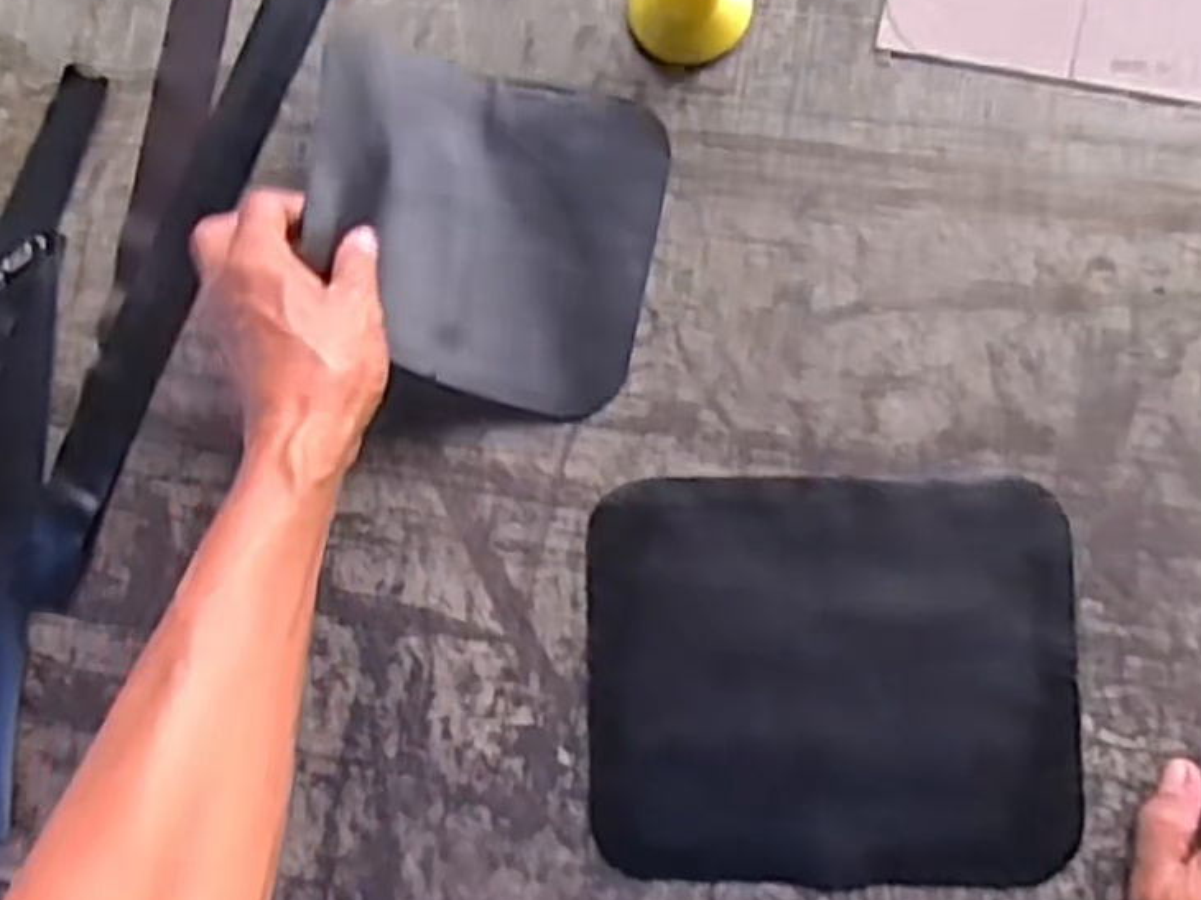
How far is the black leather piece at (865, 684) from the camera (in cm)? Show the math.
Endpoints: (587, 693), (1080, 693)
Real size ≈ 23.2 cm
Apparent size = 1080 − 587 = 493 px
Focal length ≈ 1160 px
Depth = focal length × real size ÷ apparent size = 1160 × 23.2 ÷ 493 = 54.6 cm
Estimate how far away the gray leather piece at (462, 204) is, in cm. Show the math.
Endpoints: (305, 187), (650, 273)
Real size ≈ 17.0 cm
Apparent size = √((650 − 305)² + (273 − 187)²) = 356 px
Depth = focal length × real size ÷ apparent size = 1160 × 17.0 ÷ 356 = 55.4 cm
